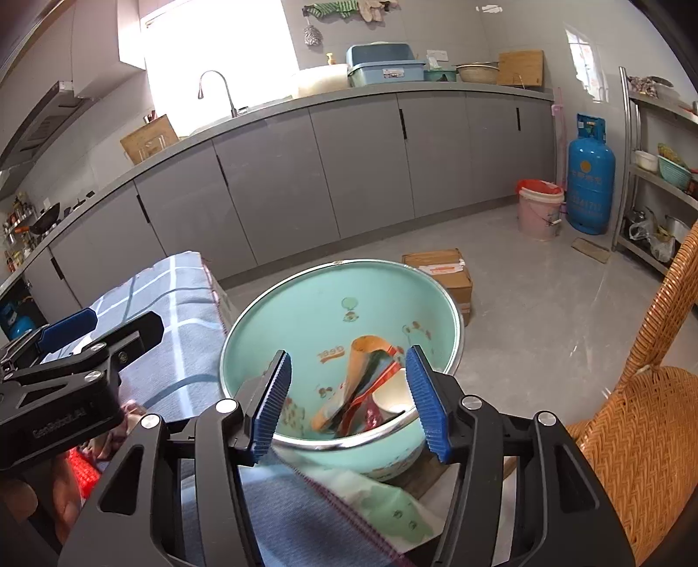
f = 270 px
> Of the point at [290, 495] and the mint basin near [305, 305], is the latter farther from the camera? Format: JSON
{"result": true}
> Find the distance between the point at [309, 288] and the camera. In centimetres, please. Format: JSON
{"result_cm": 32.0}
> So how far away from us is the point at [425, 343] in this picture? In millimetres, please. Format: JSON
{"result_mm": 301}
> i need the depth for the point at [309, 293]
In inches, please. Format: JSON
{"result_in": 12.7}
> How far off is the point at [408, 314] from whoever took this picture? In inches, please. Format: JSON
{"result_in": 12.3}
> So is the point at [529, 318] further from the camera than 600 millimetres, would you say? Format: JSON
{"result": true}
